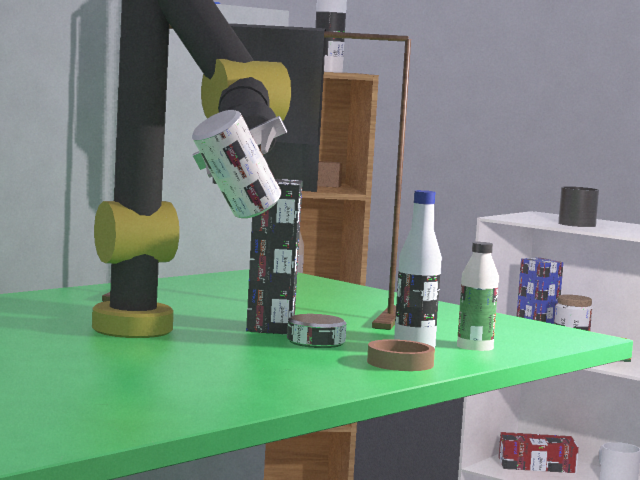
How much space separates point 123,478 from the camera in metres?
2.467

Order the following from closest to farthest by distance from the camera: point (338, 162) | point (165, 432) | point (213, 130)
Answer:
point (165, 432) < point (213, 130) < point (338, 162)

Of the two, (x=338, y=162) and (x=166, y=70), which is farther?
(x=338, y=162)

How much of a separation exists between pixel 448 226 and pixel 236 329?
13.373 feet

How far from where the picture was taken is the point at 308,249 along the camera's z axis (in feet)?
11.855

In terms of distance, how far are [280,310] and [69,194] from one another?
490 millimetres

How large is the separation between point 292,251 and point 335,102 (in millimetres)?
1609

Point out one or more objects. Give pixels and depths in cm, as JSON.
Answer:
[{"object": "bottle", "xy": [419, 276], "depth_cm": 192.1}]

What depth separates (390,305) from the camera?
85.72 inches

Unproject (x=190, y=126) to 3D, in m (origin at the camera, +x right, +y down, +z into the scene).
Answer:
(-0.235, -0.206, 2.475)

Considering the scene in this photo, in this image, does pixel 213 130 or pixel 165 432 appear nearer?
pixel 165 432

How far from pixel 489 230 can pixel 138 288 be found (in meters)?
1.306

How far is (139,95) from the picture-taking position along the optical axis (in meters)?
1.914

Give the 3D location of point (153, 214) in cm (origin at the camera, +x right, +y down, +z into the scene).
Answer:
(-23.8, -3.6, 194.7)

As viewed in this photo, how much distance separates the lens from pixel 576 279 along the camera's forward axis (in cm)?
320.3

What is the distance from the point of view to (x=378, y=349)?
72.53 inches

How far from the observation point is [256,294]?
6.627 feet

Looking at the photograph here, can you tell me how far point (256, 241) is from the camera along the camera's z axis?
6.594ft
